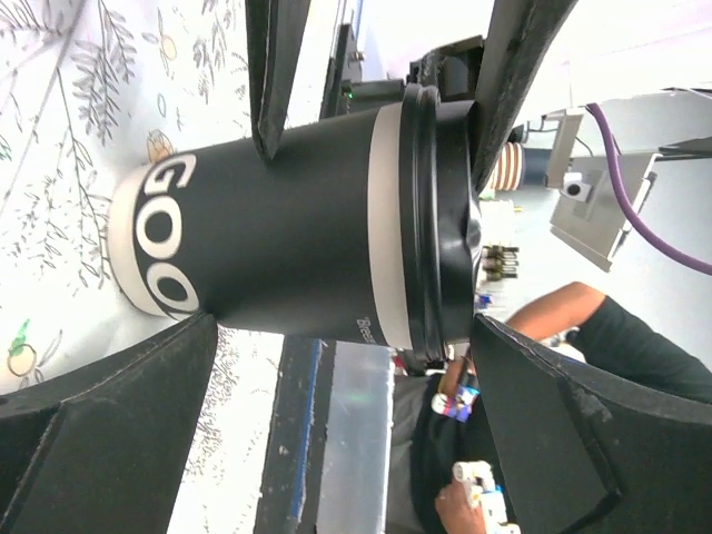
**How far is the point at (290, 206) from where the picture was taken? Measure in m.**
about 0.122 m

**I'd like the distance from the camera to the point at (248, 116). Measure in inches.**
about 9.7 in

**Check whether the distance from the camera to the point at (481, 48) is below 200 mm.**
nope

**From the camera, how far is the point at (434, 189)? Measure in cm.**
about 10.8 cm

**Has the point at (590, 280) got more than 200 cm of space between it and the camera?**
yep

